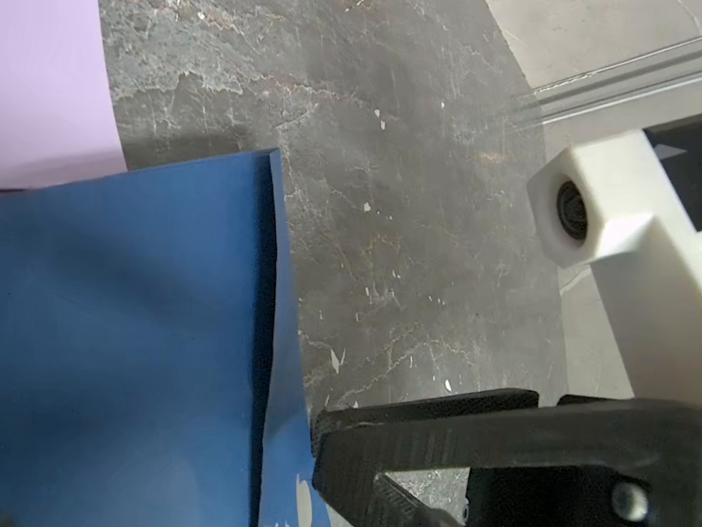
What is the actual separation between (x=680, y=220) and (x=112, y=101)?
0.150 meters

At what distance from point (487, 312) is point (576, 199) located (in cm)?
23.7

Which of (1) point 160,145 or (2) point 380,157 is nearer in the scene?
(1) point 160,145

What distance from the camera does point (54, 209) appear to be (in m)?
0.095

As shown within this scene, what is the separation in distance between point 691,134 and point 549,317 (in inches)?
18.06

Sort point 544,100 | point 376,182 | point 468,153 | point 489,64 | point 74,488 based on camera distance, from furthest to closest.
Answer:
point 544,100 → point 489,64 → point 468,153 → point 376,182 → point 74,488

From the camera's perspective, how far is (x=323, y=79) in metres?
0.218

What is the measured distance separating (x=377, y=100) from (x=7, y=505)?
237 millimetres

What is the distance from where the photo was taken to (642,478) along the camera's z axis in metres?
0.112

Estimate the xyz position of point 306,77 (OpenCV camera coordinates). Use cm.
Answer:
(-2.0, -7.3, 20.6)

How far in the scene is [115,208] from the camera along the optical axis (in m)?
0.109

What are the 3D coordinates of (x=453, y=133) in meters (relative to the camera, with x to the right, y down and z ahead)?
(0.066, -0.085, 0.373)

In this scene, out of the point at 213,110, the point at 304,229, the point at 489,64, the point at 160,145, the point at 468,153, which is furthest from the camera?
the point at 489,64

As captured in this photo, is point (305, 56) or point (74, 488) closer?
point (74, 488)

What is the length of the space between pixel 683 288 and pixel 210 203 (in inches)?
4.99

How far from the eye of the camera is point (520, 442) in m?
0.118

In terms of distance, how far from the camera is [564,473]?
0.421 ft

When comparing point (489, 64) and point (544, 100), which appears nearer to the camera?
point (489, 64)

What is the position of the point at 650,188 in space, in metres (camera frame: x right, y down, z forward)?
(0.074, -0.018, 0.154)

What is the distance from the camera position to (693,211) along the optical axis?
15.3 cm

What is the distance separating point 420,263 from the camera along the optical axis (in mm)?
291

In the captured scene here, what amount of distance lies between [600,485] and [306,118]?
0.483 feet

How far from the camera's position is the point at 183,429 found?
123mm
